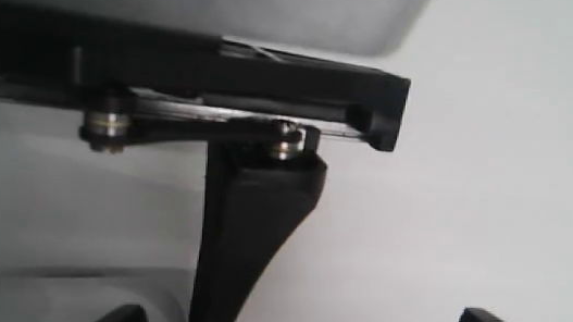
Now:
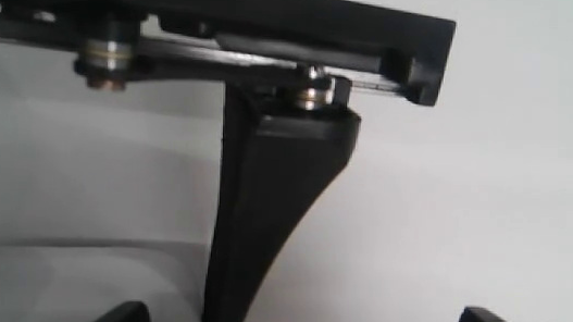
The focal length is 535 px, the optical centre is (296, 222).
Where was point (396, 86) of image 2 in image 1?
[360, 134]
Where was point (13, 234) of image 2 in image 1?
[11, 262]
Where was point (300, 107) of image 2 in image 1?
[274, 157]
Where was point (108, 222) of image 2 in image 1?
[99, 250]
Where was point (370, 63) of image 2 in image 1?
[336, 114]
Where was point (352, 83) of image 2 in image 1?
[321, 131]
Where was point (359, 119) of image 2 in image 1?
[326, 167]
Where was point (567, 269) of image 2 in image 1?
[520, 290]
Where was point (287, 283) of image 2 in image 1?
[265, 305]
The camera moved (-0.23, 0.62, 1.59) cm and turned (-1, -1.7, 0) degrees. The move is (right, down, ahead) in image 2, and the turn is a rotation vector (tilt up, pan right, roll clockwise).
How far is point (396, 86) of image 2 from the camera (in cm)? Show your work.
In image 1: (360, 134)
Lens distortion: small
With the camera's turn undone = (360, 134) rotated by (1, 1.7, 0) degrees = (376, 124)
Shift in y = 124 - 86 = 38 px
Pixels from centre = 124 - 222 = -98 px
Depth = (focal length * move down - pixels from centre * move ahead) / shift = (535 * 0.62 - (-98) * 1.59) / 38 = (331.7 - (-155.82)) / 38 = 487.52 / 38 = 12.8 cm
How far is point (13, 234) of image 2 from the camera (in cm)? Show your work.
In image 1: (11, 262)
Lens distortion: small
With the camera's turn undone = (11, 262) rotated by (1, 1.7, 0) degrees = (31, 252)
Shift in x = 31 - 13 = 18 px
Pixels from centre = 31 - 296 = -265 px
Depth = (focal length * move right - pixels from centre * move ahead) / shift = (535 * (-0.23) - (-265) * 1.59) / 18 = (-123.05 - (-421.35)) / 18 = 298.3 / 18 = 16.6 cm
